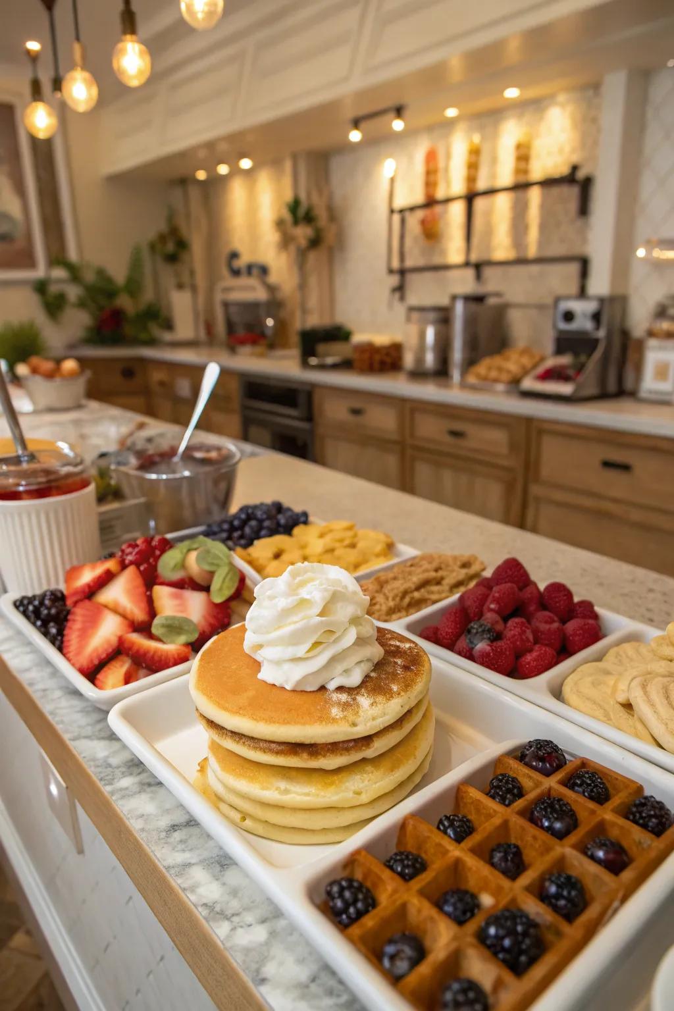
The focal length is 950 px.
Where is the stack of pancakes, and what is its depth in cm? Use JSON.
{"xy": [311, 742], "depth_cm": 43.2}
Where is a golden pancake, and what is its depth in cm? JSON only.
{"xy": [305, 710], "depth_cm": 44.1}
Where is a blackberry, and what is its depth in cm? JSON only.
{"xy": [513, 939], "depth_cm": 36.2}
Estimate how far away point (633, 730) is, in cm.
47.9
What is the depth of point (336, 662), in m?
0.459
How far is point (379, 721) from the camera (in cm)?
43.6
